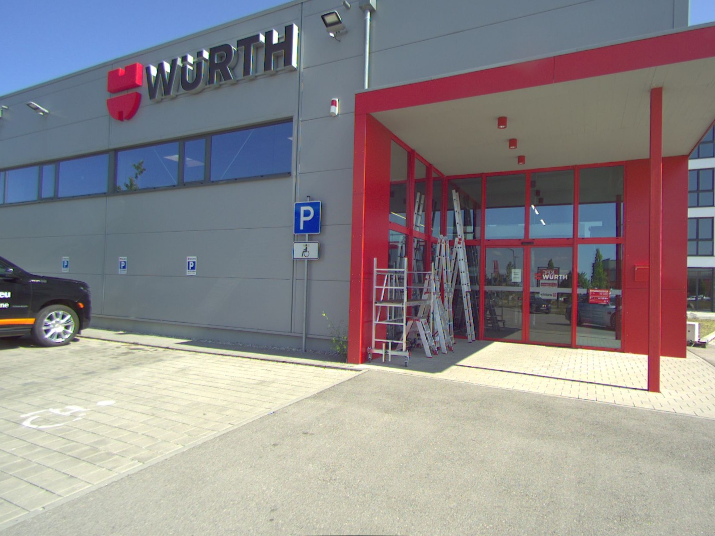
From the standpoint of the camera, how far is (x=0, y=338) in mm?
9132

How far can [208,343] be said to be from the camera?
9.03 metres

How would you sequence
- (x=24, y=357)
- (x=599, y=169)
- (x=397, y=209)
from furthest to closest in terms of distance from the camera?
(x=397, y=209), (x=599, y=169), (x=24, y=357)

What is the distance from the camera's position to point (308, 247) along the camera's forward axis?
8.36m

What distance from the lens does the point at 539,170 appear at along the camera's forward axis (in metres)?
10.5

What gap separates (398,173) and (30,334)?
28.9ft

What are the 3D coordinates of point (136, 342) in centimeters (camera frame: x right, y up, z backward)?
(-450, -147, -899)

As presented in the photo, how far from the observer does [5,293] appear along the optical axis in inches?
318

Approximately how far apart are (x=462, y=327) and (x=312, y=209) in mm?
4745

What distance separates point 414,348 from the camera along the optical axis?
28.1ft

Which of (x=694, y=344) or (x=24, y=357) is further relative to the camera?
(x=694, y=344)

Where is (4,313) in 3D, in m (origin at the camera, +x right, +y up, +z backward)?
(-6.46, -0.80, -8.07)

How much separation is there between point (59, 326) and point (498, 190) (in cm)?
1162

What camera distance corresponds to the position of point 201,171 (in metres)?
9.91

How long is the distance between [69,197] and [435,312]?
33.9 ft

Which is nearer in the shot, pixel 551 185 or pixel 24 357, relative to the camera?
pixel 24 357

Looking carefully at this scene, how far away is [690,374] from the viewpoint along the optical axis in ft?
22.6

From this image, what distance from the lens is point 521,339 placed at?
411 inches

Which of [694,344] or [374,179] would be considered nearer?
[374,179]

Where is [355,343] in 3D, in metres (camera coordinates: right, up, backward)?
(-0.02, -1.18, -7.18)

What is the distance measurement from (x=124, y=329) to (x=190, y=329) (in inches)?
82.6

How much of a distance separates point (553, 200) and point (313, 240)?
31.7ft

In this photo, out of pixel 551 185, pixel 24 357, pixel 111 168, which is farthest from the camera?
pixel 551 185
